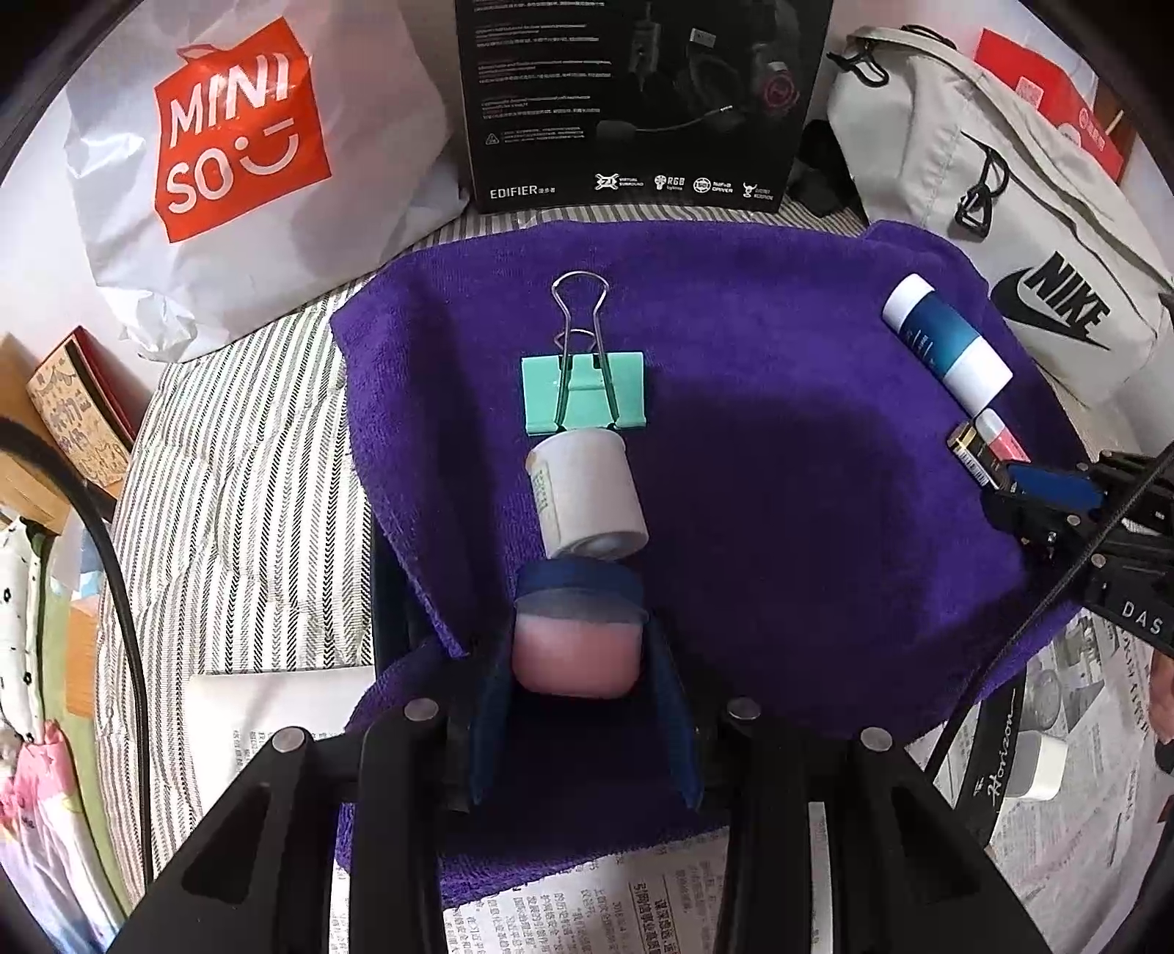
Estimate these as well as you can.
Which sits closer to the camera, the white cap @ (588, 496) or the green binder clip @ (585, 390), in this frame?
white cap
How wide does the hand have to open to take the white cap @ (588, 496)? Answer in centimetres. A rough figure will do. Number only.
3
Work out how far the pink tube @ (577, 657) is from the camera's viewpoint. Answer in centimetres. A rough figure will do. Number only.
11
